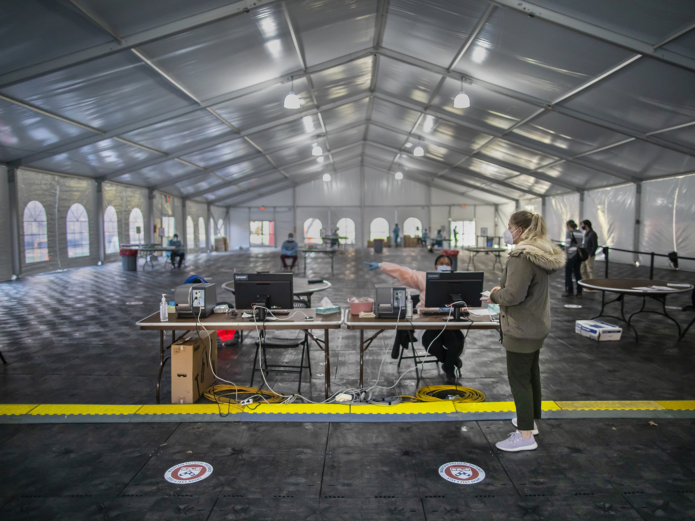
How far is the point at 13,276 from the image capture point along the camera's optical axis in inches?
455

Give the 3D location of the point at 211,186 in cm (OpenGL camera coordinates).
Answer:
(-696, 379, -2136)

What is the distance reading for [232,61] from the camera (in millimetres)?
8726

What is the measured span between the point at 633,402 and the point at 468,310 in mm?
1608

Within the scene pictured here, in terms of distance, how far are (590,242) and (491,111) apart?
5577mm

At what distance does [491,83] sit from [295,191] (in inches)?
735

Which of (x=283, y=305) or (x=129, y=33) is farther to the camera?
(x=129, y=33)

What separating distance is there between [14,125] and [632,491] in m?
12.0

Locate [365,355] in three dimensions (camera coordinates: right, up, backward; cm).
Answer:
(22, -115, -495)

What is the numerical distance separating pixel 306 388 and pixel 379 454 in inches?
53.8

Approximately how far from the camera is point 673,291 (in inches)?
202

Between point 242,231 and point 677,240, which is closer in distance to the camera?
point 677,240

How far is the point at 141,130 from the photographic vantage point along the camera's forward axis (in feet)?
37.2

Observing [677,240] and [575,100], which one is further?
[677,240]

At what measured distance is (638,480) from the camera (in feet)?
7.98

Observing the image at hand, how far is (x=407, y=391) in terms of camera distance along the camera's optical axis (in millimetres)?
3853

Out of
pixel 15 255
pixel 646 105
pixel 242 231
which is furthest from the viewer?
pixel 242 231

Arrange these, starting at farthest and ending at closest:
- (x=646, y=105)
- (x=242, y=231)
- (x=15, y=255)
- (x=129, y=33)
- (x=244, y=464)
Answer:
1. (x=242, y=231)
2. (x=15, y=255)
3. (x=646, y=105)
4. (x=129, y=33)
5. (x=244, y=464)

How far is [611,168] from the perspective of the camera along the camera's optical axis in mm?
13709

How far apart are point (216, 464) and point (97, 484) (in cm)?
66

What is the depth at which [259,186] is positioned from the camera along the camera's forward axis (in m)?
25.1

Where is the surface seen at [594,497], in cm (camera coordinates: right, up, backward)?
(141, -136, -229)

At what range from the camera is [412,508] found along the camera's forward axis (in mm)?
2243
